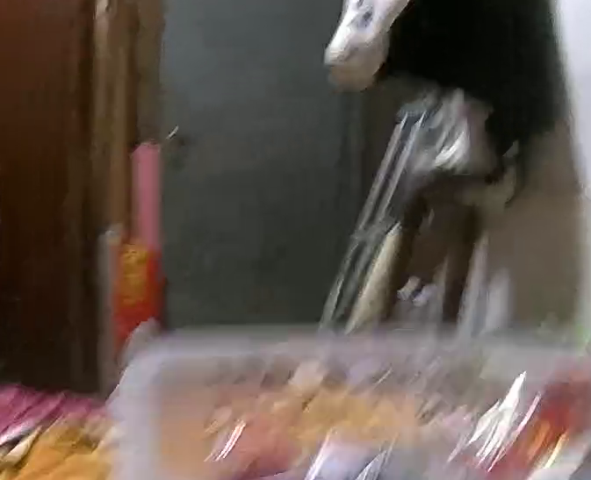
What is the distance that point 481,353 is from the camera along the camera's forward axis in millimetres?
385

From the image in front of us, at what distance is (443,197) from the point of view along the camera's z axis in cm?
169.0

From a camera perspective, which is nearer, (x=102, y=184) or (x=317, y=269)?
(x=102, y=184)

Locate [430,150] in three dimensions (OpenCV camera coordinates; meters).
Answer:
(0.324, -0.222, 1.559)

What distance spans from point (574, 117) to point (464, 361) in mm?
1015

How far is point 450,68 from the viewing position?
119.9cm

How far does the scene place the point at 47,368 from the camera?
2211 mm

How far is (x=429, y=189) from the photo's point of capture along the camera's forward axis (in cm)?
178.2

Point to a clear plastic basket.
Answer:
[380,440]

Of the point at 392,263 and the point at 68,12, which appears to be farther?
the point at 68,12

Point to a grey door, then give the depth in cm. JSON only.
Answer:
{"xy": [248, 115], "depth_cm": 262.3}

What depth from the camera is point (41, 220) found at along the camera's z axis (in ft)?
7.091

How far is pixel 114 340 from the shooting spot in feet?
7.999

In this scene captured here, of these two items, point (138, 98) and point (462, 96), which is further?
point (138, 98)

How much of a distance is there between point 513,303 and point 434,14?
67.6 centimetres

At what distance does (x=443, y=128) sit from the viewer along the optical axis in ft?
4.944

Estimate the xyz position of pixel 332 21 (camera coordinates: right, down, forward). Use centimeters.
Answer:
(15.6, -92.5, 265.8)

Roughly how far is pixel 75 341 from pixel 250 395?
2.062m

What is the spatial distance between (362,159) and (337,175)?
12.6cm
